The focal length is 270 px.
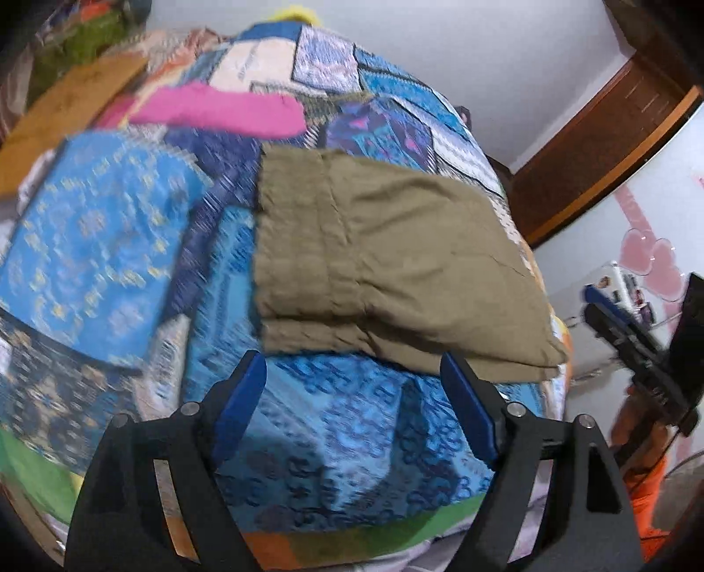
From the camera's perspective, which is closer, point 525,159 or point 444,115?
point 444,115

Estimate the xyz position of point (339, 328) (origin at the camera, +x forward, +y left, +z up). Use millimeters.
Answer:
(141, 8, -24)

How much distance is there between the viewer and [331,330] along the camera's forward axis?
14.0 cm

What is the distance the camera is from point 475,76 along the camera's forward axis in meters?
1.280

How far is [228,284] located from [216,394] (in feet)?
0.340

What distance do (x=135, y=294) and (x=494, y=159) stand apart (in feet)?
8.587

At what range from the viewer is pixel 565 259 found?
1127 mm

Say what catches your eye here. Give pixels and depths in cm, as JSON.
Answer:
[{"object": "quilt", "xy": [343, 440], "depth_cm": 11.4}]

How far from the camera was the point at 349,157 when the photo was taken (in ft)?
0.781

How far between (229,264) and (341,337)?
3.84 inches

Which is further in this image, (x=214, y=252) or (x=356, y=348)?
(x=214, y=252)

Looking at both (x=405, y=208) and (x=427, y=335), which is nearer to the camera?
(x=427, y=335)

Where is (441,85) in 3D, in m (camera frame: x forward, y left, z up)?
(1.373, -0.589, 1.324)

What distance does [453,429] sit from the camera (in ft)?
0.426

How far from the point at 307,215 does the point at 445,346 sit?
12.2 cm

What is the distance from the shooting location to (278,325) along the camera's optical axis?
0.136m

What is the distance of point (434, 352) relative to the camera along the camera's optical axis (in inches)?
5.83

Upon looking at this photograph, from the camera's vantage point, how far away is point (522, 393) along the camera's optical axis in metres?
0.176
